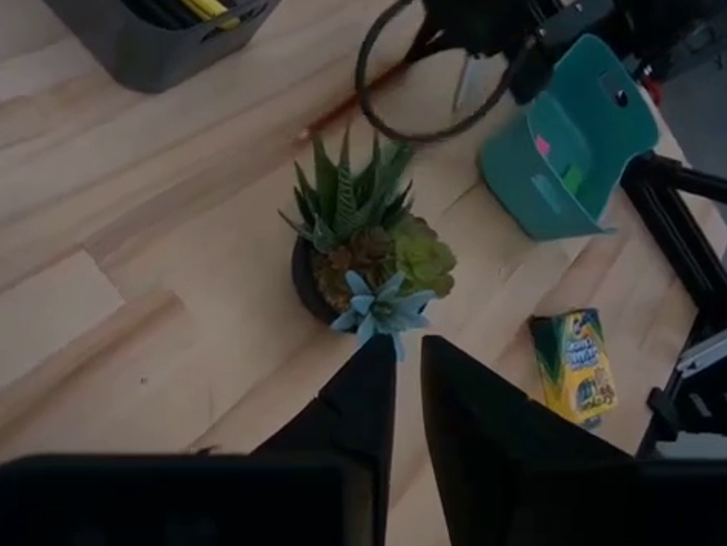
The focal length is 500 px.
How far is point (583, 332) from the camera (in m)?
0.481
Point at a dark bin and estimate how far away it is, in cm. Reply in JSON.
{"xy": [152, 54], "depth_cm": 29.5}
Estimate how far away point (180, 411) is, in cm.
30.7
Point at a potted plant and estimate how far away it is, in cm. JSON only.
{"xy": [371, 259], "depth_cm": 28.3}
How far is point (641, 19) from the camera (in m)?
0.511
